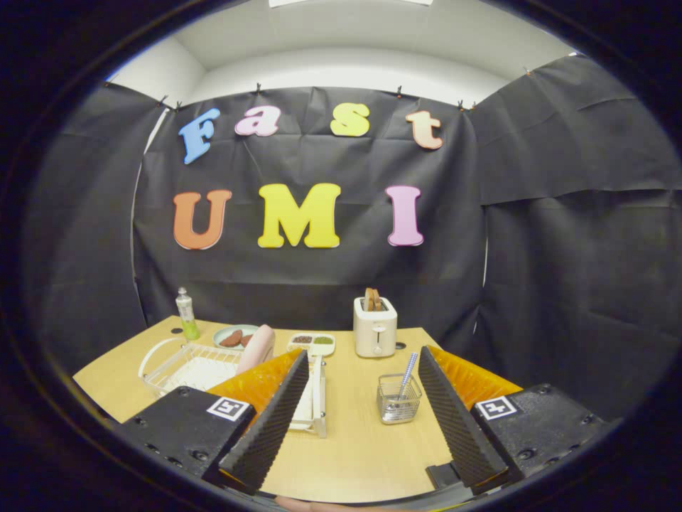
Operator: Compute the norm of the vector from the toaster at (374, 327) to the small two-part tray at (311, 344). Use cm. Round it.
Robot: 22cm
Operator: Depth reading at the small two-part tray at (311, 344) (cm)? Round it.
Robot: 67cm
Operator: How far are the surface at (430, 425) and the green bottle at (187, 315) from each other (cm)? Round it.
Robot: 79cm
